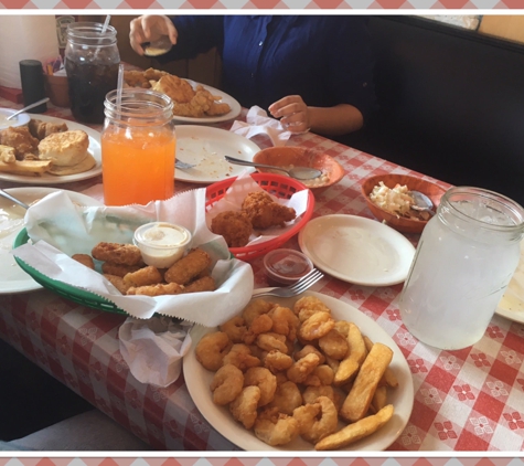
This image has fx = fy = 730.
> Which one's further back, the point at column 340, row 207 or the plate of fried shrimp near column 300, row 377?
The point at column 340, row 207
> The plate of fried shrimp near column 300, row 377 from the red plastic basket near column 274, row 189, distance?
37.8 cm
> How far into the scene is the green plastic basket near column 64, row 286, counting from the camera?
73.9 cm
> Check if the red plastic basket near column 274, row 189 is closer to camera than the white plate near column 298, row 444. Return a boolean.
False
> Say the depth of the white saucer near column 357, row 250.
94.3 cm
> From this vantage point, how far off is the point at column 129, row 180?
91.2 cm
> How long would a straight line from the point at column 340, row 207 to the white saucer near column 357, row 250 be?
12.2 cm
> Estimate the distance that separates the green plastic basket near column 64, row 286 and the white plate near column 298, row 444.
28.0 cm
